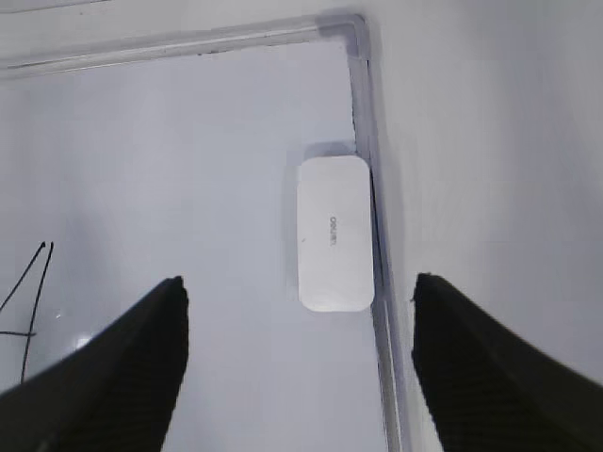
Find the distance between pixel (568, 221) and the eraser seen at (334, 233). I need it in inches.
7.8 inches.
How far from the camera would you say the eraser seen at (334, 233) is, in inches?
15.1 inches.
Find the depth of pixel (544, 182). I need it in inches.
15.8 inches.
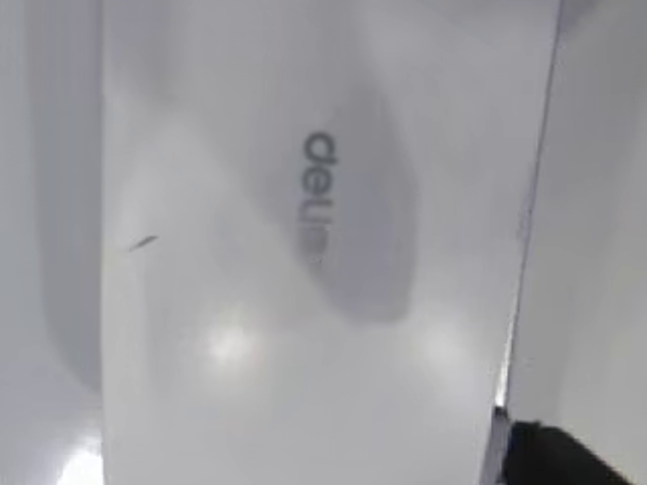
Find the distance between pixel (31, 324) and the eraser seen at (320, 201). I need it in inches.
2.9 inches.
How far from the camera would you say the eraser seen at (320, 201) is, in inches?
5.9 inches.
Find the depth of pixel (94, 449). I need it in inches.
7.9 inches.
